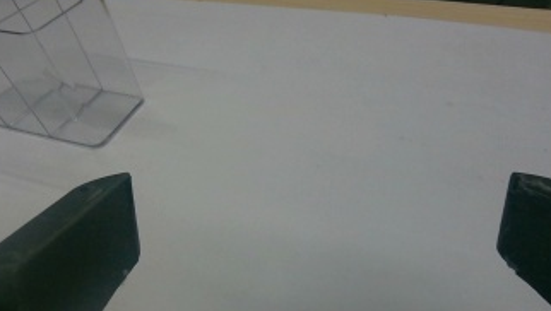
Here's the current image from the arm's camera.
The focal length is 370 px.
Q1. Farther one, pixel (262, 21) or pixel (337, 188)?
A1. pixel (262, 21)

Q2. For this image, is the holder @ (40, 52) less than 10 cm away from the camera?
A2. No.

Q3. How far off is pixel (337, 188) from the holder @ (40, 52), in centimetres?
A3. 18.1

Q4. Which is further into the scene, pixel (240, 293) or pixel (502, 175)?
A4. pixel (502, 175)

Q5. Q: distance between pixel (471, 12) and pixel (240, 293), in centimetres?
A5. 37.5

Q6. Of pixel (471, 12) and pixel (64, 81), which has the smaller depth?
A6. pixel (64, 81)

